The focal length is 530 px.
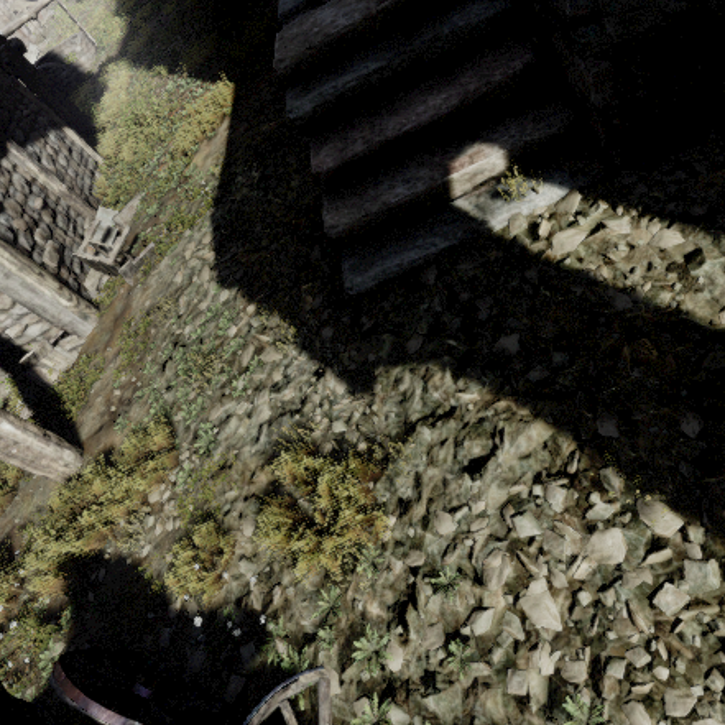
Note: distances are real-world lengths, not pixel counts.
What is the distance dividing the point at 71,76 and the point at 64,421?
536 inches

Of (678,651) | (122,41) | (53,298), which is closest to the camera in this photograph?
(678,651)

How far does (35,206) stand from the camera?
304 inches

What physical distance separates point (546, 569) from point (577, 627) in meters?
0.30

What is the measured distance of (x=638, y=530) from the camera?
2.94 meters

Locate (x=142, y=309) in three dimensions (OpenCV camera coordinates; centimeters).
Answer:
(-286, -73, 694)

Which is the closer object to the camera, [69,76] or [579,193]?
[579,193]

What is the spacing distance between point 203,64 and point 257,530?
931cm

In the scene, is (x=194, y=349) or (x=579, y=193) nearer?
(x=579, y=193)

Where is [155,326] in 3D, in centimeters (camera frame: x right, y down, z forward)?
(-253, -48, 657)

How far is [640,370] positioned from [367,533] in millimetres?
2091

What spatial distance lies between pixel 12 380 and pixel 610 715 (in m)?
7.83

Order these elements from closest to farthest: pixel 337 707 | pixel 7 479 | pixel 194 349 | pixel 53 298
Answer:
pixel 337 707 < pixel 194 349 < pixel 7 479 < pixel 53 298

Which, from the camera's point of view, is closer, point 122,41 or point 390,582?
point 390,582

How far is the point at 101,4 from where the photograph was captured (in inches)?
694

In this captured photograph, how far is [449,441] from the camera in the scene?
3.76 m

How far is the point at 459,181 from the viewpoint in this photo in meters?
4.42

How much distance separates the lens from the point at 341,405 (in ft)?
14.4

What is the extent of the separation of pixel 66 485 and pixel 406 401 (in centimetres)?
370

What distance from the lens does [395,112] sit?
4664 millimetres

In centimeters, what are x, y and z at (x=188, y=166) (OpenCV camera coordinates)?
(-272, -310, 805)

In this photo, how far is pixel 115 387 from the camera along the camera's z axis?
636cm

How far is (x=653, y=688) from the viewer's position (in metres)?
2.68
